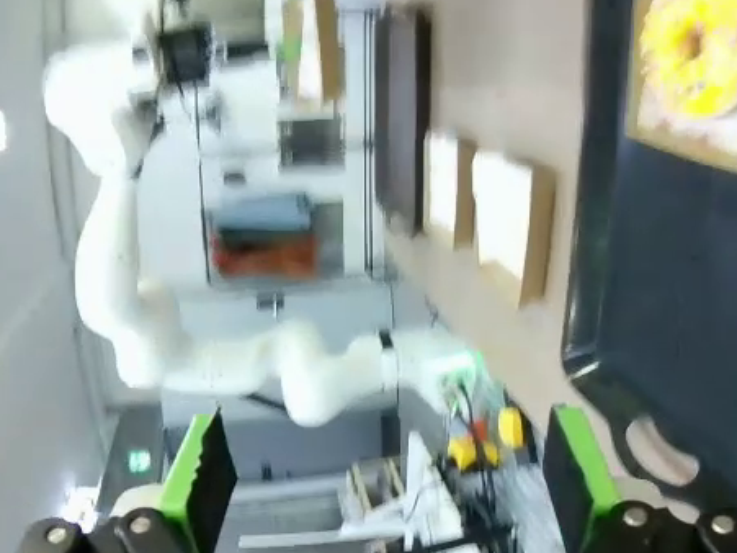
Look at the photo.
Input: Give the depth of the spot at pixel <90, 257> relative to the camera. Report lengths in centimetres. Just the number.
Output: 83.3
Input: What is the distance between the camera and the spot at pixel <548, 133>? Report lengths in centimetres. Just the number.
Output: 56.5
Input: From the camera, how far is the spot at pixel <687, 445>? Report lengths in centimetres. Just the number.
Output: 38.0
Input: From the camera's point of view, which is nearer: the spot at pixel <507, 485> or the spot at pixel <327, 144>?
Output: spot at pixel <507, 485>
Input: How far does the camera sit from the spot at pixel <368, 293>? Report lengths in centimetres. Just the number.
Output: 501.7
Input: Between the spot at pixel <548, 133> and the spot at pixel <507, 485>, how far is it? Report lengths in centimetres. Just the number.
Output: 75.5
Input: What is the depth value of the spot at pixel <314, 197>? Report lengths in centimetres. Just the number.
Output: 469.0
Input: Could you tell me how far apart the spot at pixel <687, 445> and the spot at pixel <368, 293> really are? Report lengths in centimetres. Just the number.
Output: 464.2
